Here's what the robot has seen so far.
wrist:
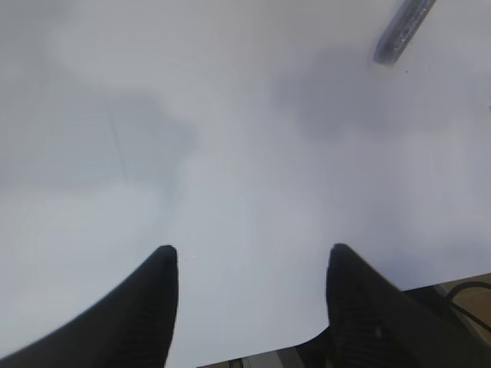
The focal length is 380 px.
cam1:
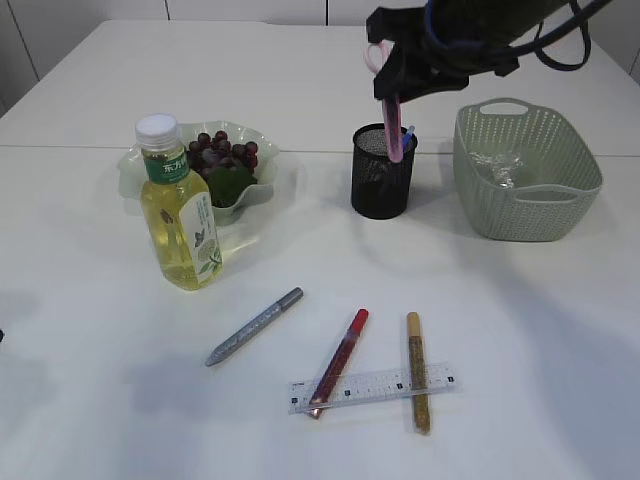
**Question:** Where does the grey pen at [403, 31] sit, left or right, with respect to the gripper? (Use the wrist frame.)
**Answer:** right

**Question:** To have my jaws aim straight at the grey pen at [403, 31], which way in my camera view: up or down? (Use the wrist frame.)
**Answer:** up

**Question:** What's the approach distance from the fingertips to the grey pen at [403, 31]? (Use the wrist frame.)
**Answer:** 7.6 in

